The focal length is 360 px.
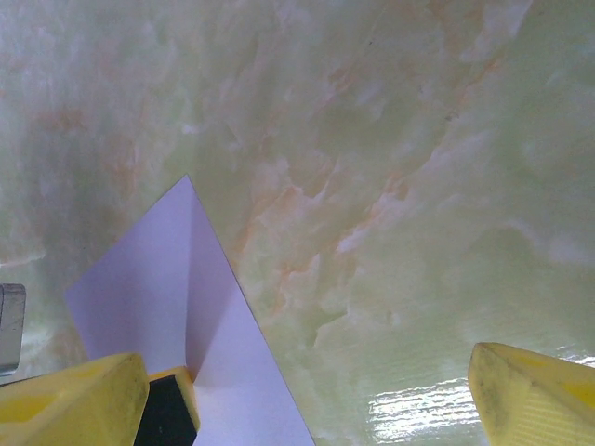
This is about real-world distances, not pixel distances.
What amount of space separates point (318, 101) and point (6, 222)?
1.184 ft

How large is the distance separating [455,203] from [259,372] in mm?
133

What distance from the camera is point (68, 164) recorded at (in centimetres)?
27.3

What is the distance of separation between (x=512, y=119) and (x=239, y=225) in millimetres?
127

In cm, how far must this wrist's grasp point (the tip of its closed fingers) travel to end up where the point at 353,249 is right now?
6.9

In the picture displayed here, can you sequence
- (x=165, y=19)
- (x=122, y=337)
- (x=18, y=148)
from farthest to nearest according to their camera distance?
1. (x=18, y=148)
2. (x=122, y=337)
3. (x=165, y=19)

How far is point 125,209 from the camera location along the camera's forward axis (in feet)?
0.788

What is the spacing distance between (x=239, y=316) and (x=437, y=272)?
10.9 centimetres

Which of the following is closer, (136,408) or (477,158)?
(136,408)

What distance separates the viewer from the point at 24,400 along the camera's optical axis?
7.1cm

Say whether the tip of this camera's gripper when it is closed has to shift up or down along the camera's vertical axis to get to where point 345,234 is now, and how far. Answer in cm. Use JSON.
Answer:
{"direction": "up", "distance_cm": 3.2}

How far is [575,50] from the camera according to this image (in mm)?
105

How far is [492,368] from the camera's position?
0.083 meters

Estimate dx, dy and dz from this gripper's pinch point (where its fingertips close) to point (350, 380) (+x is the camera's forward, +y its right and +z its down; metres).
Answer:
(0.071, 0.021, 0.035)

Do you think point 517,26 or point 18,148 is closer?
point 517,26

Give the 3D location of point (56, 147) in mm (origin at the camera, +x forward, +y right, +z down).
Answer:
(278, -189, -59)

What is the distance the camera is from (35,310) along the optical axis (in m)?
0.346

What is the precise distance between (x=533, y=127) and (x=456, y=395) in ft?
0.331

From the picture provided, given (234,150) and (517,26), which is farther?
(234,150)

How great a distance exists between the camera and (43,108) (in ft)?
0.920

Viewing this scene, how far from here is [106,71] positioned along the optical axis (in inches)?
9.03

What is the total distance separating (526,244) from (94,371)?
130 millimetres

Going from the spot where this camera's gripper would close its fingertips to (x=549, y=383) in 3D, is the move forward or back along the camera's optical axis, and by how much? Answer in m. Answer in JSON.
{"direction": "back", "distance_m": 0.024}

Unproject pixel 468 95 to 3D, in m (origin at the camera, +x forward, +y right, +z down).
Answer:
(0.122, 0.057, -0.044)

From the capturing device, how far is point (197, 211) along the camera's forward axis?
20.2cm

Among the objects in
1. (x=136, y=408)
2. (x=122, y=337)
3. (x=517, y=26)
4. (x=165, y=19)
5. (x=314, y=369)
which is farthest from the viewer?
(x=122, y=337)

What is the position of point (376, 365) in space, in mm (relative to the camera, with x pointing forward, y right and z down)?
(155, 33, 61)
